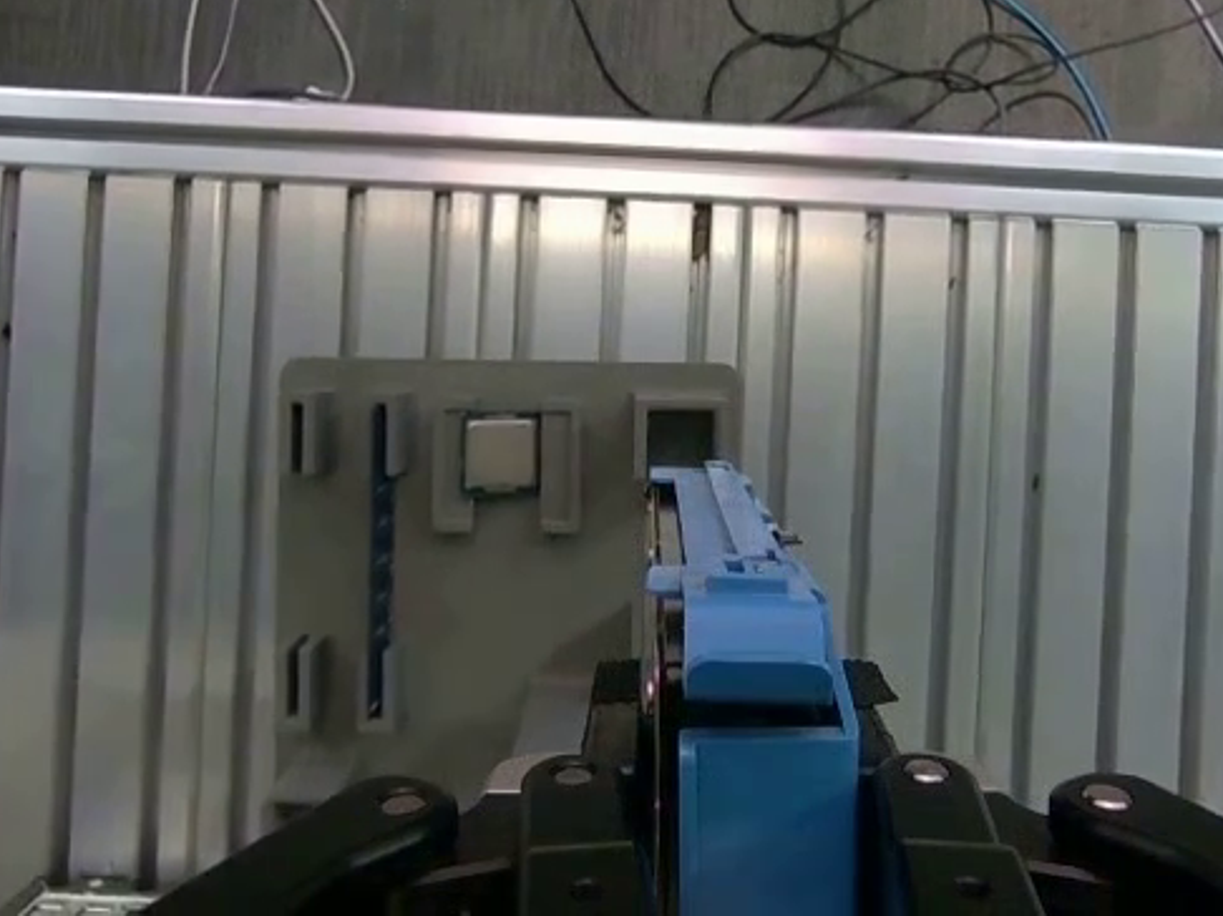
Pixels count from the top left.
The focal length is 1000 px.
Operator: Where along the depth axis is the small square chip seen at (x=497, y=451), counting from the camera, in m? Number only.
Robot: 0.440
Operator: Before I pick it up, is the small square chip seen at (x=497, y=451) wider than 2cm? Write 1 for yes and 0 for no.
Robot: 1
